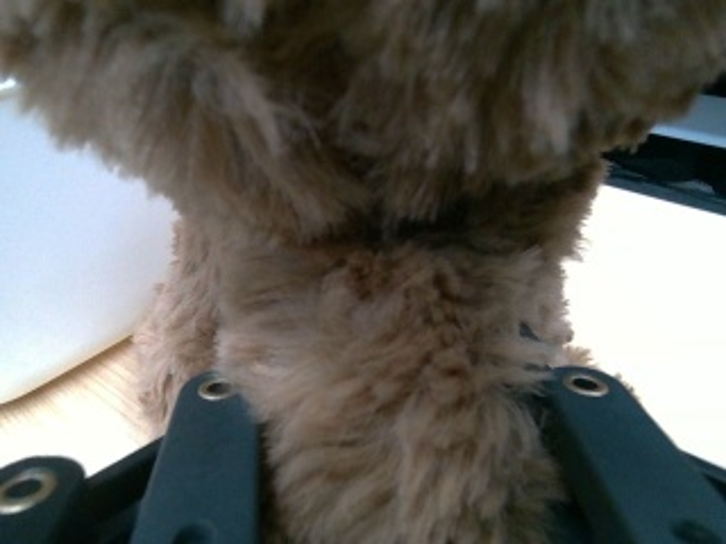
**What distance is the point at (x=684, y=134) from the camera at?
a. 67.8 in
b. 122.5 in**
a. 67.8 in

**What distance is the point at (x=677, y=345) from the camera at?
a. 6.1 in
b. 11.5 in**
b. 11.5 in

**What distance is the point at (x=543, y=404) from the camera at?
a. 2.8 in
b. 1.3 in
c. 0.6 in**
a. 2.8 in

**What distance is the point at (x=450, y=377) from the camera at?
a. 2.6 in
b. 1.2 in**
a. 2.6 in

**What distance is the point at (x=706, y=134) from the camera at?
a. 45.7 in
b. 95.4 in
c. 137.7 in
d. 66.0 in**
d. 66.0 in

